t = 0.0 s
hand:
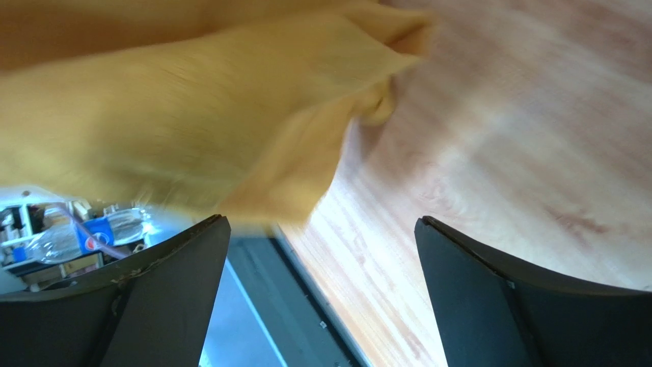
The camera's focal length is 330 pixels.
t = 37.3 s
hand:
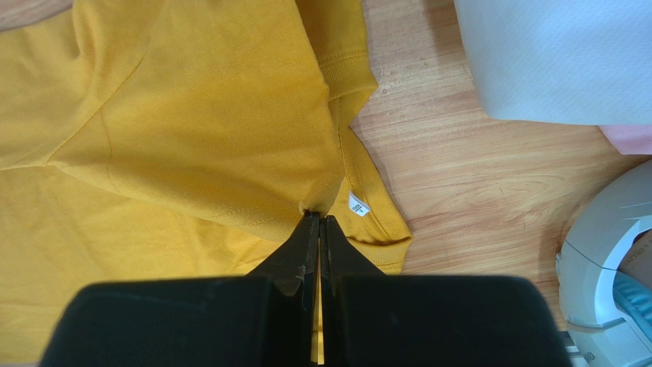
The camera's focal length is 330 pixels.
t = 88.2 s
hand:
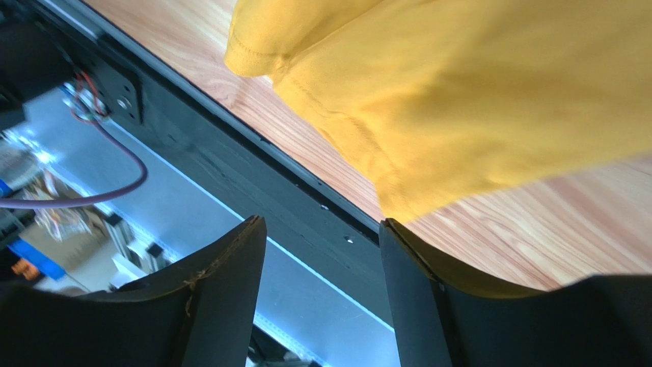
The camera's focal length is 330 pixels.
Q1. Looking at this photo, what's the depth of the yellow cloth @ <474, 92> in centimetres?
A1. ~15.6 centimeters

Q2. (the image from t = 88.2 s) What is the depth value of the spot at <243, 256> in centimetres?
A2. ~11.0 centimeters

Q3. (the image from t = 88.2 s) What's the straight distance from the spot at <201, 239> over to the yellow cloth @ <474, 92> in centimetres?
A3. ~47.1 centimeters

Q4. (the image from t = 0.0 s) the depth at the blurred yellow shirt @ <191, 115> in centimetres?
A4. ~13.4 centimeters

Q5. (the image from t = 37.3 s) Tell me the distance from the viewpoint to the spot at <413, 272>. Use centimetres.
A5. ~29.1 centimeters

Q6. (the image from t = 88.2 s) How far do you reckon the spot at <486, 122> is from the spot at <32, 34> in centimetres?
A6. ~38.2 centimeters

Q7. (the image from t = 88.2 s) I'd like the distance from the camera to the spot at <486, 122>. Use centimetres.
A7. ~16.0 centimeters

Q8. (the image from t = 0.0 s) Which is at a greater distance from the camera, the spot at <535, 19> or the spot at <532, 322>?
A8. the spot at <535, 19>

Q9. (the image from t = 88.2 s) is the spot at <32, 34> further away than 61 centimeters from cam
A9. nope

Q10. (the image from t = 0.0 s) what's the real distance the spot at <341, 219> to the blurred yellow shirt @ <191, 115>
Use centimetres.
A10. ~15.8 centimeters

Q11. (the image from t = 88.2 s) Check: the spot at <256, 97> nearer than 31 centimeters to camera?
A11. yep

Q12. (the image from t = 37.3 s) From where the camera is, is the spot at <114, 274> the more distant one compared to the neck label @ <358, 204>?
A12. yep

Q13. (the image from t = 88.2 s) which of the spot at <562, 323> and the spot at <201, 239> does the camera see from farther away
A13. the spot at <201, 239>

